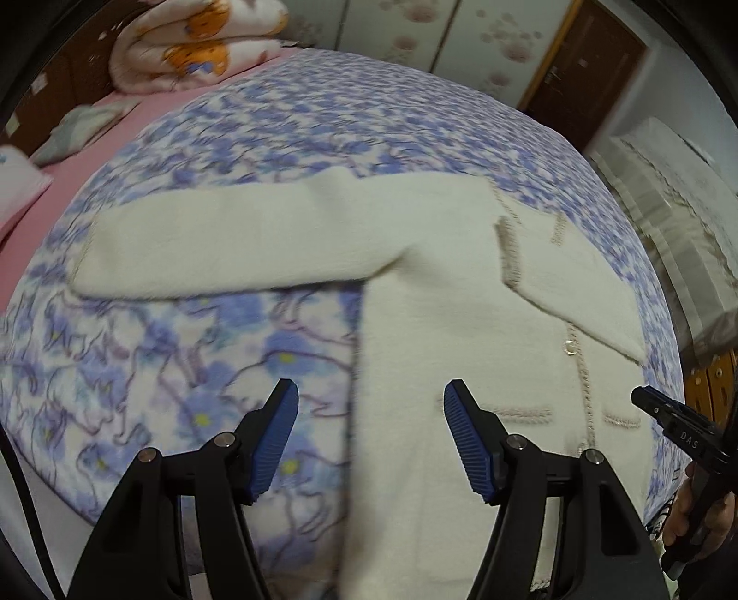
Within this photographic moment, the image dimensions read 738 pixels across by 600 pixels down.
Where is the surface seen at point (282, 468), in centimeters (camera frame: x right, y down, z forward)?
(-6.5, 12.0, 19.0)

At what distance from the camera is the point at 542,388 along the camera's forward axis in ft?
0.883

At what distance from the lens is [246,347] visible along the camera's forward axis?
228mm

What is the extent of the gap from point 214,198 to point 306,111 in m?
0.347

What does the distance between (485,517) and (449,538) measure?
0.127 feet

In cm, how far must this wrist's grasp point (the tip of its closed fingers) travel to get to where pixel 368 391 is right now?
9.5

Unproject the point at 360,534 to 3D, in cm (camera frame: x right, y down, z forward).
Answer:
(-0.5, 16.3, 16.4)

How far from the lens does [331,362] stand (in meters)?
0.246

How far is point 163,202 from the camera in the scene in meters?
0.276

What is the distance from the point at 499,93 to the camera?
143.2 centimetres

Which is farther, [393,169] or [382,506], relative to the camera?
[393,169]

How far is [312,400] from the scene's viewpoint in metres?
0.224

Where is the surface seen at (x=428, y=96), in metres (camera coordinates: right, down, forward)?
(0.214, -0.758, 0.767)

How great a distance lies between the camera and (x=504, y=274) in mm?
339

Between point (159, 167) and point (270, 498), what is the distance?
0.465 metres

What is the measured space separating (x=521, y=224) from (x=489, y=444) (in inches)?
18.07

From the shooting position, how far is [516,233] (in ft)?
1.274

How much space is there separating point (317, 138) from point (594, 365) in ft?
1.887

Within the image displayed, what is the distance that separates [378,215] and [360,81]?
2.541 feet

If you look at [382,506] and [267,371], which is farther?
[267,371]

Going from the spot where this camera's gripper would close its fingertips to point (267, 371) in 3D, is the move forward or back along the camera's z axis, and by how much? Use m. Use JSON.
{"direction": "forward", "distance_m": 0.092}

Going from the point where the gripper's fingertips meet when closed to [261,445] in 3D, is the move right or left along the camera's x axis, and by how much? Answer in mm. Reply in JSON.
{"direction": "left", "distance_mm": 31}

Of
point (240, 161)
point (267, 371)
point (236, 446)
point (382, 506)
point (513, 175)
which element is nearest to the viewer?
point (236, 446)

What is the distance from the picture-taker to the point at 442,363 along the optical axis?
260 millimetres

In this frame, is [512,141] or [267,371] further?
[512,141]

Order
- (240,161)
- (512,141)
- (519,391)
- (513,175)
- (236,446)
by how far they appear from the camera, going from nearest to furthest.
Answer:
(236,446), (519,391), (240,161), (513,175), (512,141)

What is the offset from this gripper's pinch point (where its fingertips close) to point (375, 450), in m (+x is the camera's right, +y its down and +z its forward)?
(0.006, 0.068, 0.067)
